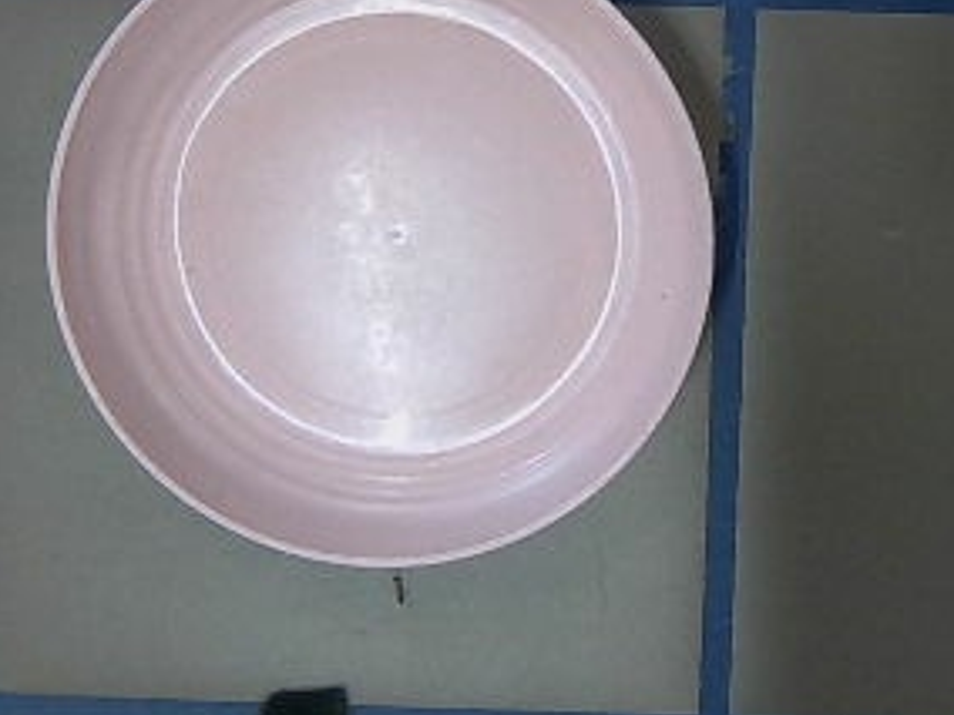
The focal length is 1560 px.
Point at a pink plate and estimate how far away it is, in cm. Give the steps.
Location: (377, 203)
Edge pixels: (48, 238), (710, 238)
Size in pixels = 710 - 48 = 662 px
Real size ≈ 20.5 cm
Distance = focal length × real size / size in pixels = 1560 × 20.5 / 662 = 48.3 cm
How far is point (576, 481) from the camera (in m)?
0.491
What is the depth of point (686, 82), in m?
0.493
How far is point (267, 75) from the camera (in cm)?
49.0
